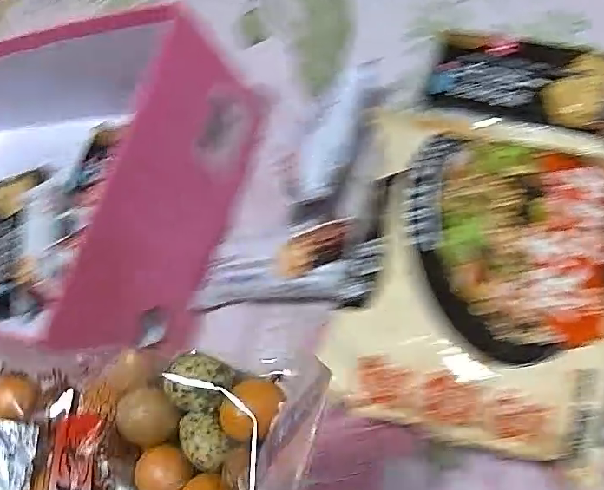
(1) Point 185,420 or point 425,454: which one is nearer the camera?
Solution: Point 185,420.
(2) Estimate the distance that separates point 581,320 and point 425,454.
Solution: 3.8 inches.
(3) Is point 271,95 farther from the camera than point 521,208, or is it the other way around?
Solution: Point 271,95.
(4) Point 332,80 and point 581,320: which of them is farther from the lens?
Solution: Point 332,80.
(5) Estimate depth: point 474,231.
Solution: 11.6 inches.
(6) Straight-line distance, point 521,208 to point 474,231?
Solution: 1.0 inches.
